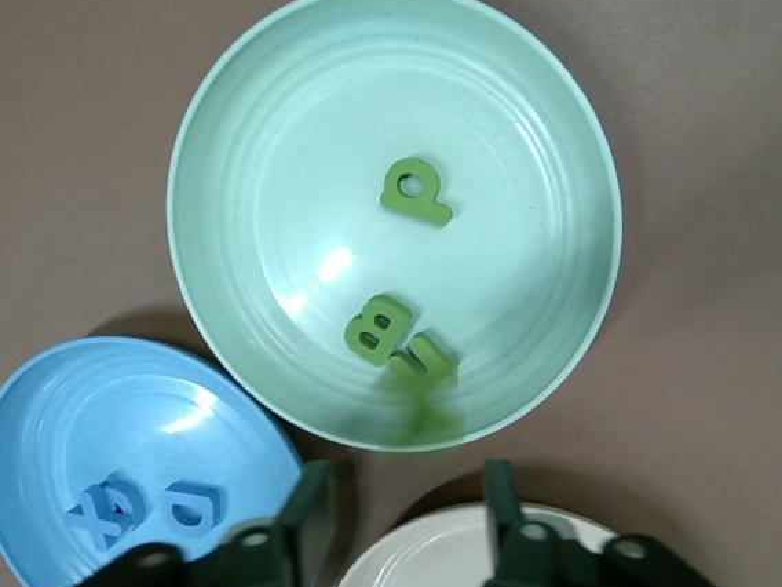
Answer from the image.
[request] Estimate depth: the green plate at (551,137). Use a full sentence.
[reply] Relative to the camera, the green plate at (551,137) sits at a depth of 8.7 in.
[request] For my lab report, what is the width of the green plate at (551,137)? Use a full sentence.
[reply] To fit around the green plate at (551,137), the fingers should spread 7.8 in.
